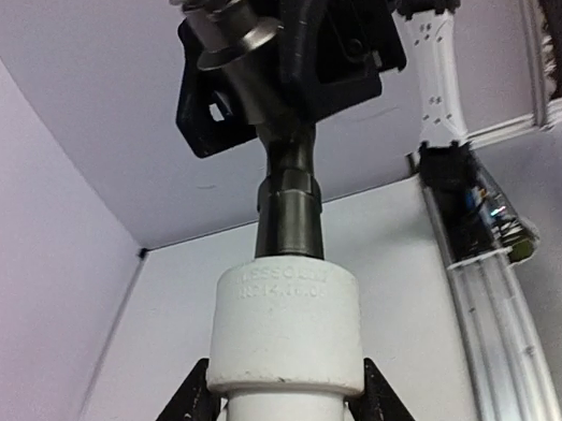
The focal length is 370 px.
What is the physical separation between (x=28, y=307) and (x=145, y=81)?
0.529 m

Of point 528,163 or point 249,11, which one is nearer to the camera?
point 249,11

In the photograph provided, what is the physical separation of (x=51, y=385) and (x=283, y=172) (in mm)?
791

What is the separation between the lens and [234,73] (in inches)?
3.70

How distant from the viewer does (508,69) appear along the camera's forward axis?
1.878 ft

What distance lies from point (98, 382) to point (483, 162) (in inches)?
35.55

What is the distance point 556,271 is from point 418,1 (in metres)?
0.415

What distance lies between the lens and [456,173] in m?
0.477

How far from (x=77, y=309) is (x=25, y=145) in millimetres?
397

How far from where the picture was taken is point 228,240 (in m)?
0.837

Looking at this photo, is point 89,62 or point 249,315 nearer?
point 249,315

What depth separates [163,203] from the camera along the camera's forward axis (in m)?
0.874

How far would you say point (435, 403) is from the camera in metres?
0.385

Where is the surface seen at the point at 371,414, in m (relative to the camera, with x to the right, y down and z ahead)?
(0.020, 0.046, 0.072)

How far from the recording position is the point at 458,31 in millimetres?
543

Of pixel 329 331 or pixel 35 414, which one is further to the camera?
pixel 35 414

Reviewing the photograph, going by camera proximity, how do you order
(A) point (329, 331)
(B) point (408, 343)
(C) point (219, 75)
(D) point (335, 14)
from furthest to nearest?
(B) point (408, 343) > (D) point (335, 14) > (C) point (219, 75) > (A) point (329, 331)

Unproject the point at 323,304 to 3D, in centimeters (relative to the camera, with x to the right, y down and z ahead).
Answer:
(0.9, 2.0, 7.7)

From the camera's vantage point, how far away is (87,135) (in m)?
0.772

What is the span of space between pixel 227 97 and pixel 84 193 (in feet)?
2.928

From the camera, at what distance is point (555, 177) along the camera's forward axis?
1.694 ft

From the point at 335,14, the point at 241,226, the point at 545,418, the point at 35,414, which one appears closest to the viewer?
the point at 335,14

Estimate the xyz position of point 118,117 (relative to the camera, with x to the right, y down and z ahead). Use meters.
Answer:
(-0.357, -0.199, 0.732)
